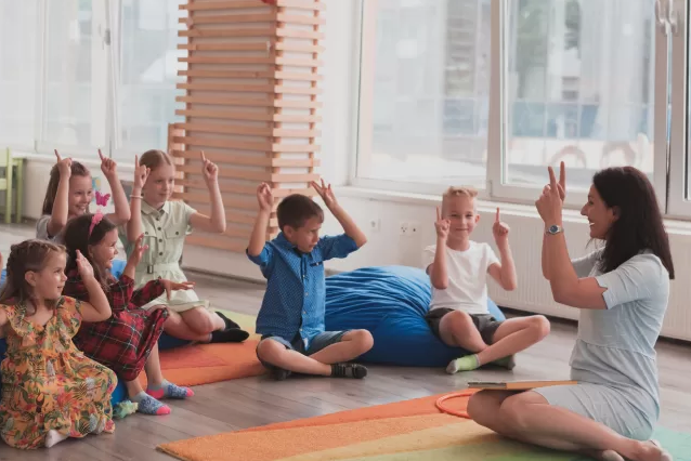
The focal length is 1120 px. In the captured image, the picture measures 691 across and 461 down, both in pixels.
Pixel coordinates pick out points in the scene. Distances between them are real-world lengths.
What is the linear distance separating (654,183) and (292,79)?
2.35m

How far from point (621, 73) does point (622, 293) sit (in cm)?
318

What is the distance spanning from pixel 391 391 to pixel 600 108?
263cm

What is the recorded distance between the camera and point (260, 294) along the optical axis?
22.1ft

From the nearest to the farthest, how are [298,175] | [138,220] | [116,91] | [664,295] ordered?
[664,295]
[138,220]
[298,175]
[116,91]

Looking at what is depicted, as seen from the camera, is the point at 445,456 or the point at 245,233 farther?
the point at 245,233

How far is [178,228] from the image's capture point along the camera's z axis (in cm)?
489

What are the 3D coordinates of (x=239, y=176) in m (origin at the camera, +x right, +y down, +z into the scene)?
(-0.68, -0.34, 7.18)

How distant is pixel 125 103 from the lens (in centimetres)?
949

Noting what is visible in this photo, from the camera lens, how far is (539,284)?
244 inches

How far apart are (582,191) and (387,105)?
1653 millimetres

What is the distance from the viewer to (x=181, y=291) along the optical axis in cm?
513

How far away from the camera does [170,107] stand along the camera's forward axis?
9030 millimetres

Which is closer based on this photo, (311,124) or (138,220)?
(138,220)

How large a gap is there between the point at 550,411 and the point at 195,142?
4.51 meters

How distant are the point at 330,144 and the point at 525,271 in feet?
6.03

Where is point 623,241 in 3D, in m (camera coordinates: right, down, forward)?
(0.85, 0.03, 3.43)

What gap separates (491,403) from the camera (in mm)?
3689

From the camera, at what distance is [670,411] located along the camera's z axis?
431cm

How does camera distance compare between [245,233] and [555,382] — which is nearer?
[555,382]

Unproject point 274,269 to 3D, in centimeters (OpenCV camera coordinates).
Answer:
(-29, 16, 462)

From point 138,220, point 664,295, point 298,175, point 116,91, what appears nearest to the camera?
point 664,295

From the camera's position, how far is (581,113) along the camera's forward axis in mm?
6454
